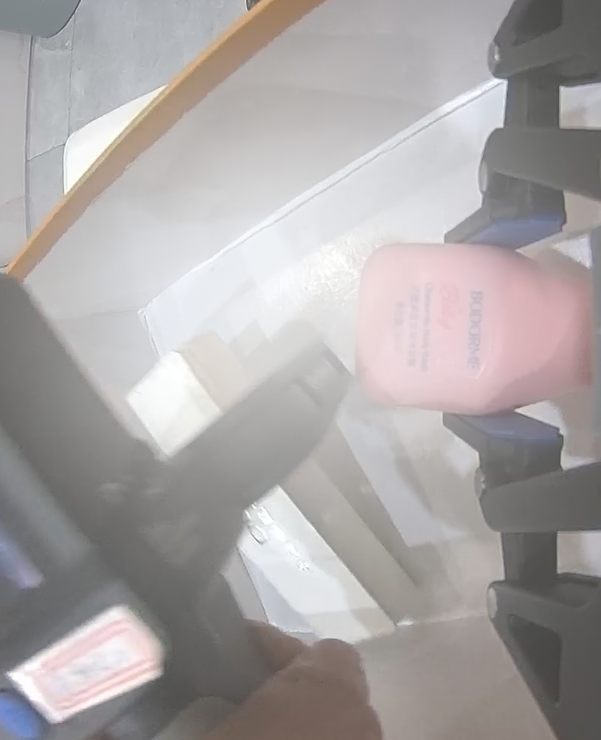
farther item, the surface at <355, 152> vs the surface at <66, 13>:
The surface at <66, 13>.
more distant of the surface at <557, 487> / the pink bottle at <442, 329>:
The pink bottle at <442, 329>.
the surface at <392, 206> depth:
21.1 centimetres.
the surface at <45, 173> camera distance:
105.4 centimetres.
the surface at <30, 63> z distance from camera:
104.3 centimetres.
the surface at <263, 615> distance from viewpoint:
29.3 centimetres.
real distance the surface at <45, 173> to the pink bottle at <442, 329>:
118.5 centimetres.
